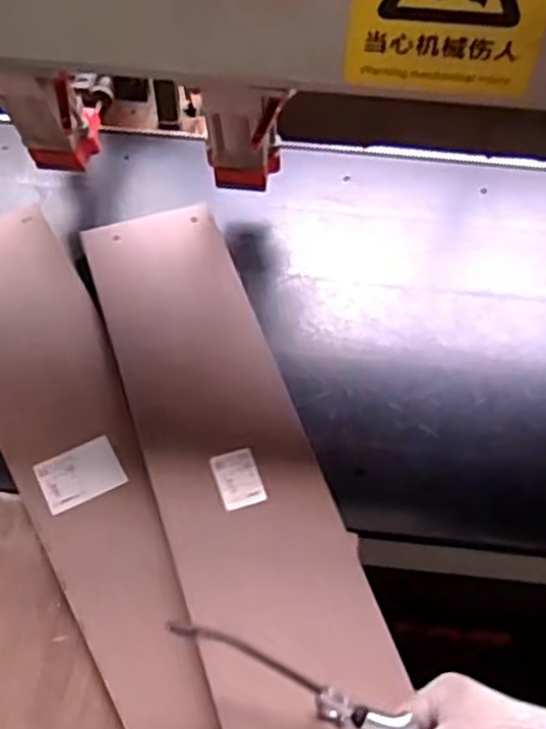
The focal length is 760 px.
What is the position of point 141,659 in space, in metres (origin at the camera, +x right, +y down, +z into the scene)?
(-0.113, 0.255, 0.633)

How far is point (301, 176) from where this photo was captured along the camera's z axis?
0.982m

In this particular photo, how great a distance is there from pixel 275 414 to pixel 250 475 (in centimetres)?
7.1

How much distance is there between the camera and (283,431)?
738 mm

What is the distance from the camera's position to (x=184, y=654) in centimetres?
62.5

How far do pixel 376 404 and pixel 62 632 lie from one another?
15.42 inches

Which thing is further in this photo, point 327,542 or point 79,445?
point 79,445

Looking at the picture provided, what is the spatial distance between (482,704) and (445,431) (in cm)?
31.2

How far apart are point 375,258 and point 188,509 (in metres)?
0.406

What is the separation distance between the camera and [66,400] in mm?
782

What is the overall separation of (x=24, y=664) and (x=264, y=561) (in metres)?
0.232

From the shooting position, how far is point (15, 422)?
766mm

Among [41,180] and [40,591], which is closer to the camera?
[40,591]

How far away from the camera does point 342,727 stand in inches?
22.72

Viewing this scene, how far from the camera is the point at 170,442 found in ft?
2.411

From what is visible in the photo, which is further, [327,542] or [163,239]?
[163,239]

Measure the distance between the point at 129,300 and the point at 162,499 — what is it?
0.246 m

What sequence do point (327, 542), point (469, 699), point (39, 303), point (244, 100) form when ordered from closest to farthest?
point (469, 699), point (327, 542), point (244, 100), point (39, 303)

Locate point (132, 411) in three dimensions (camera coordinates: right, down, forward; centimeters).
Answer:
(-14.1, 4.8, 75.4)

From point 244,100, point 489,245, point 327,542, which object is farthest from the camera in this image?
point 489,245

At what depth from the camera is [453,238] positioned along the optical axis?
3.113 ft

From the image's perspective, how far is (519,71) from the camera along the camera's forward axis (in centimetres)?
62.3

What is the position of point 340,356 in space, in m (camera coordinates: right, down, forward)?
(0.074, -0.008, 0.847)
